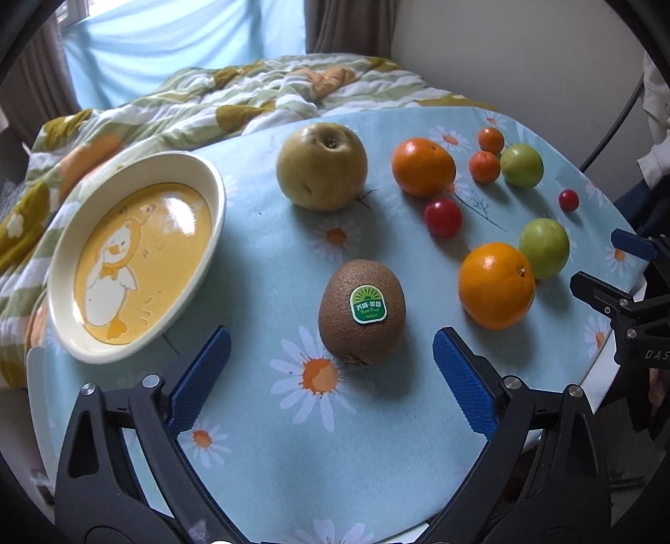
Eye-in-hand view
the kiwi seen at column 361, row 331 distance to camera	12 cm
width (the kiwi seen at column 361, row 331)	5 cm
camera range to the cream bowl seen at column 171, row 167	20 cm
